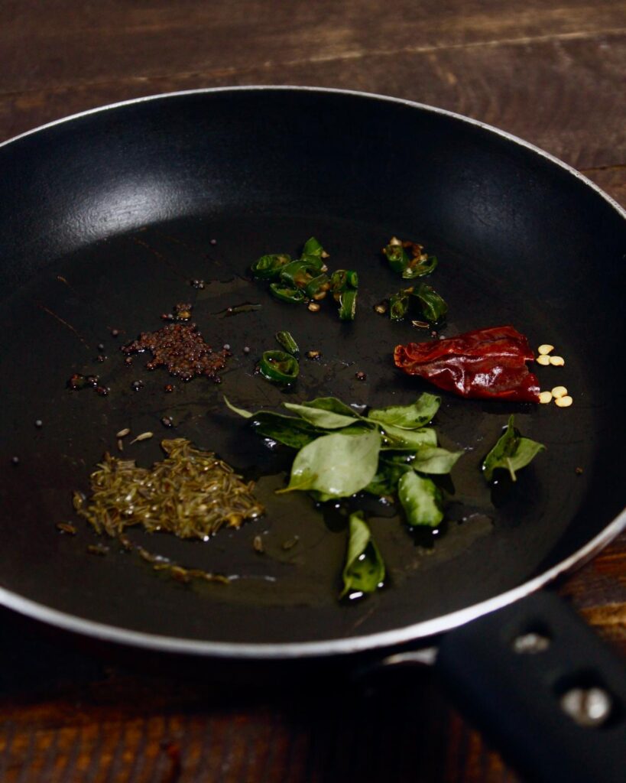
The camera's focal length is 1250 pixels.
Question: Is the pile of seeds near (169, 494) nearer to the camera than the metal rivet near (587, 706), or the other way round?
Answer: The metal rivet

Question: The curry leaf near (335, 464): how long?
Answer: 0.034 metres

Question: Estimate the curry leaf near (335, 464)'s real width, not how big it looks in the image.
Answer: 0.021 metres

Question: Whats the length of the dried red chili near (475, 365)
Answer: 0.050 metres

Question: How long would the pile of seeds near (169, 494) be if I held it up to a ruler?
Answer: 0.057 metres

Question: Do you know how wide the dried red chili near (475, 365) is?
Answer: 0.024 metres

